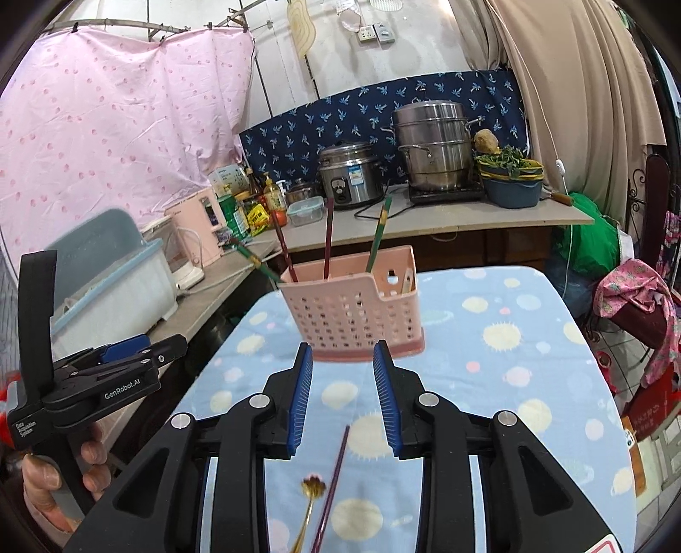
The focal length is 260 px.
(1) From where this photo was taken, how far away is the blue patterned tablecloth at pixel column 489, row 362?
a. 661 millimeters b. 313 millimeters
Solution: b.
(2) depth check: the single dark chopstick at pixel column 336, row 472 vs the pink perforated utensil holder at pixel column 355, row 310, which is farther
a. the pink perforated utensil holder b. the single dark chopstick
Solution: a.
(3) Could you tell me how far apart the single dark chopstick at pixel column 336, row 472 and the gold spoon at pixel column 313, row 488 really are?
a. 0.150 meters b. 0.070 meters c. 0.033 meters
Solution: c.
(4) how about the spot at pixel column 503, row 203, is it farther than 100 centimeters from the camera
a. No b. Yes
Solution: a.
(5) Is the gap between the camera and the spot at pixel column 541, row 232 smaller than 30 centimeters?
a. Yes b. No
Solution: b.
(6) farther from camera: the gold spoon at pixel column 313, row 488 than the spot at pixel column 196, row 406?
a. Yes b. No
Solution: b.
